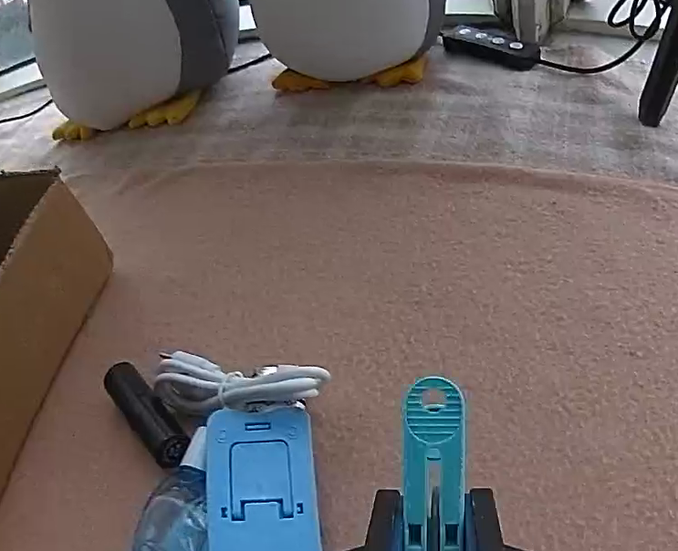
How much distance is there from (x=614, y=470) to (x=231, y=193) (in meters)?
0.237

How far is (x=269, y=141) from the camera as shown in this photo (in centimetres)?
34.1

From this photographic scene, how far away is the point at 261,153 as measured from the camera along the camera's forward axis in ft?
1.094

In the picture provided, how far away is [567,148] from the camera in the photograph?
0.273m

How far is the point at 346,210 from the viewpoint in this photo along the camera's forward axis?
0.275 meters

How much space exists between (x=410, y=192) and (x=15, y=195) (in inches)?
8.62

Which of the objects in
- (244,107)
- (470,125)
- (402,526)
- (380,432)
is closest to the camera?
(402,526)

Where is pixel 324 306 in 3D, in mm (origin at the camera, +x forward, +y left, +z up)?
(238, 6, -13)

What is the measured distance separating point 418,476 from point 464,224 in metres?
0.165

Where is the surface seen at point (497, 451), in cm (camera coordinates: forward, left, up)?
(17.6, -5.3, -5.8)

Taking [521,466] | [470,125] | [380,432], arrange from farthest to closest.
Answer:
[470,125] > [380,432] > [521,466]

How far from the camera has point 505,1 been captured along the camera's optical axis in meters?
0.360

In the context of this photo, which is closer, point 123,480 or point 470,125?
point 123,480

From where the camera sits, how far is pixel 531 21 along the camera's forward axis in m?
0.344

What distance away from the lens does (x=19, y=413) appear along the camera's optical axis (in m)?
0.229

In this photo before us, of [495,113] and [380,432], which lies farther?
[495,113]

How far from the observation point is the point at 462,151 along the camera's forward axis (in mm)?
289

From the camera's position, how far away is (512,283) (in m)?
0.222

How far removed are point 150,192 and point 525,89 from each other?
0.235m

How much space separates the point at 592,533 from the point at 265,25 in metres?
0.344

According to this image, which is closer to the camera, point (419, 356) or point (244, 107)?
point (419, 356)

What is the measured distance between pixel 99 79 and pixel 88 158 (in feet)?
0.201

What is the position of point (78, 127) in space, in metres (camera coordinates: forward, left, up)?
(0.433, 0.224, 0.131)
